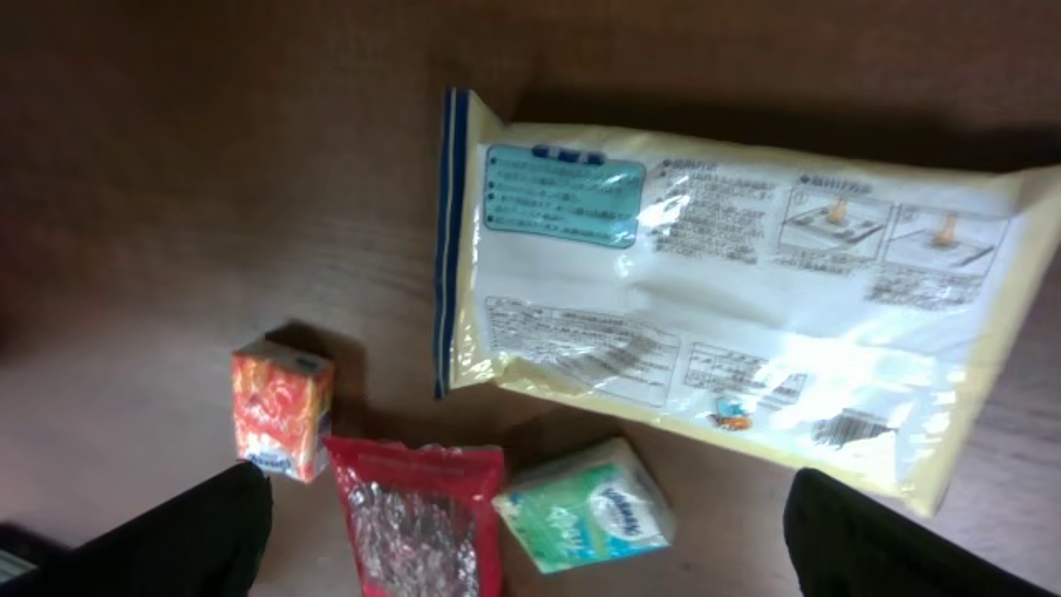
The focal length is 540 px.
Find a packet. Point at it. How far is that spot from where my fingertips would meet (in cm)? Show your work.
Where the fingertips would meet: at (524, 494), depth ≈ 9.5 cm
Packet: at (760, 299), depth ≈ 19.3 cm
Forward = object depth - fingertip depth = 19.3 - 9.5 = 9.8 cm
Right of the fingertips ≈ 8.5 cm
Down from the fingertips ≈ -3.4 cm
Distance = sqrt(forward^2 + right^2 + down^2) = sqrt(9.8^2 + 8.5^2 + (-3.4)^2) = 13.4 cm
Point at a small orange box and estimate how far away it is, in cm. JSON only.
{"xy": [282, 375], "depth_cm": 29.2}
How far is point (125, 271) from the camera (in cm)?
33.6
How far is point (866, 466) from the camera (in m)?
0.202
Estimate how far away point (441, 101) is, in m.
0.240
